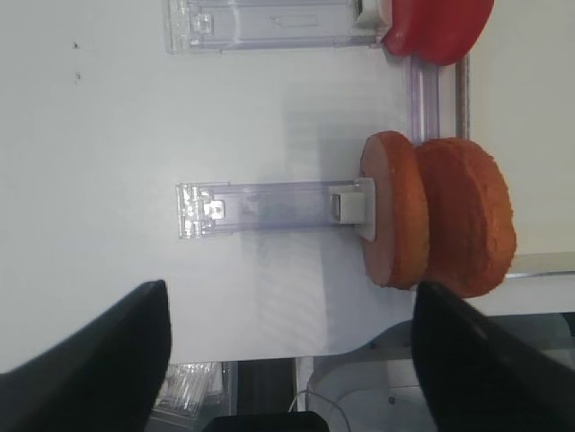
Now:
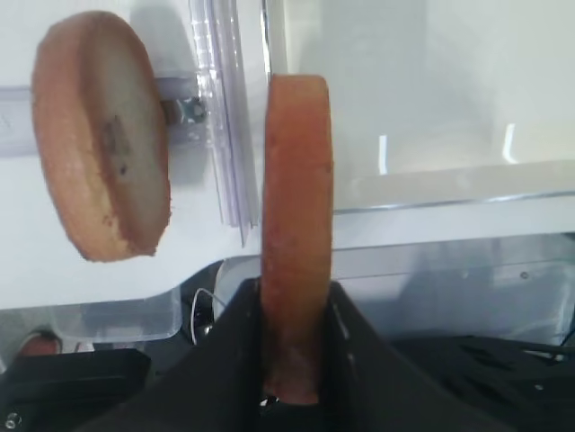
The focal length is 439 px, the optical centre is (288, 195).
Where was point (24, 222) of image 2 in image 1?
[260, 285]
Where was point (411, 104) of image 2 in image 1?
[550, 200]
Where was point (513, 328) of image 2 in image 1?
out of view
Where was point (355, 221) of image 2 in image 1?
[510, 291]
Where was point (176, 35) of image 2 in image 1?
hidden
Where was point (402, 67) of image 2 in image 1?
[542, 174]
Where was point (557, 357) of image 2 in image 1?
out of view
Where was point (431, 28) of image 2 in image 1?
[560, 150]
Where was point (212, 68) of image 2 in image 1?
hidden
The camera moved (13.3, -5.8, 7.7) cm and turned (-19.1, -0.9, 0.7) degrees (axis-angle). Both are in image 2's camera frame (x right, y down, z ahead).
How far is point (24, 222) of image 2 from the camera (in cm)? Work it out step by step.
In image 1: (260, 285)
Lens distortion: small
Corrected for the turn = (260, 285) rotated by (19.1, 0.9, -0.7) degrees = (267, 137)
Shift in x = 267 − 24 = 243 px
Pixels from centre = 267 − 288 = -21 px
Depth = (focal length × move right − pixels from centre × move ahead) / shift = (439 × 13.3 − (-21) × 7.7) / 243 = (5838.7 − (-161.7)) / 243 = 6000.4 / 243 = 24.7 cm
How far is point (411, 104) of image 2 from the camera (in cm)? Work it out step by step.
In image 1: (550, 200)
Lens distortion: small
Corrected for the turn = (550, 200) rotated by (19.1, 0.9, -0.7) degrees = (574, 44)
Shift in x = 574 − 411 = 163 px
Pixels from centre = 574 − 288 = 286 px
Depth = (focal length × move right − pixels from centre × move ahead) / shift = (439 × 13.3 − 286 × 7.7) / 163 = (5838.7 − 2202.2) / 163 = 3636.5 / 163 = 22.3 cm
